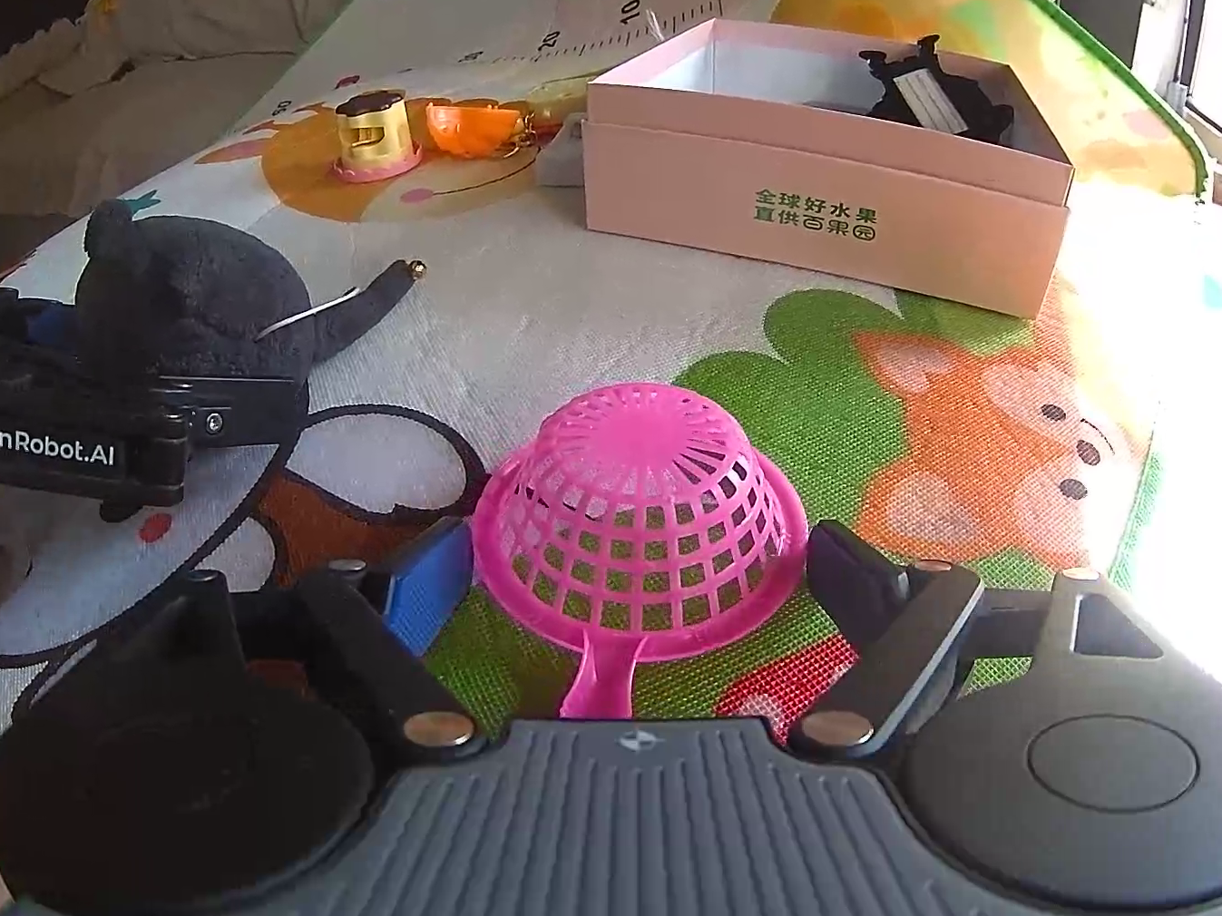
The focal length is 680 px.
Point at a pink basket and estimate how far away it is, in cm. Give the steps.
Position in the image: (636, 533)
Opposite edges: (514, 617), (755, 451)
Size in the image = sqrt((755 - 514)^2 + (617 - 451)^2) = 293 px
Physical size: about 5.6 cm
Depth = focal length * physical size / size in the image = 680 * 5.6 / 293 = 13.0 cm
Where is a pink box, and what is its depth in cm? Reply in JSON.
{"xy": [711, 141], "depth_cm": 25.4}
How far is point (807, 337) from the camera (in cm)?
23.7
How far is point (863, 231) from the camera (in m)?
0.253
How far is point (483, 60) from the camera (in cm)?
67.0
